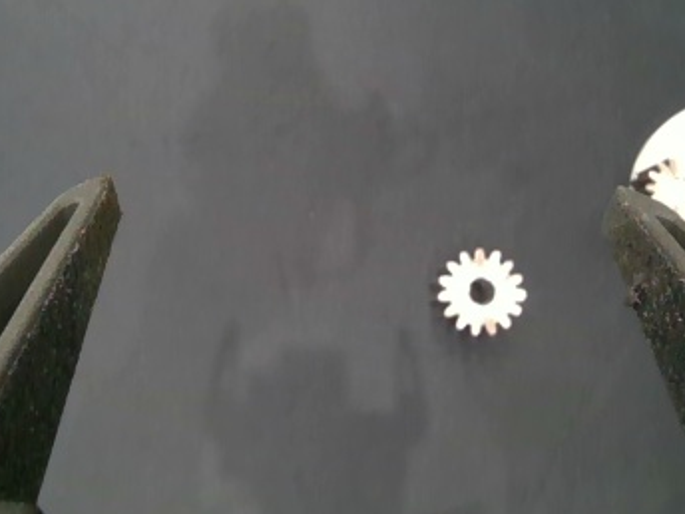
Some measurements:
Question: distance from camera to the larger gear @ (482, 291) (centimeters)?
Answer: 40.5 centimeters

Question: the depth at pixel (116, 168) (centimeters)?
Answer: 40.6 centimeters

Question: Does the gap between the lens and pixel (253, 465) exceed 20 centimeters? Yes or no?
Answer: yes

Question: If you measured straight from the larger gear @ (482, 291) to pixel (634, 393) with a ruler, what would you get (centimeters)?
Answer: 11.1 centimeters

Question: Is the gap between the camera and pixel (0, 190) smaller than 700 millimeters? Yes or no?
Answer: yes

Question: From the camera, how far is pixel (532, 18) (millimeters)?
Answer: 434 millimeters

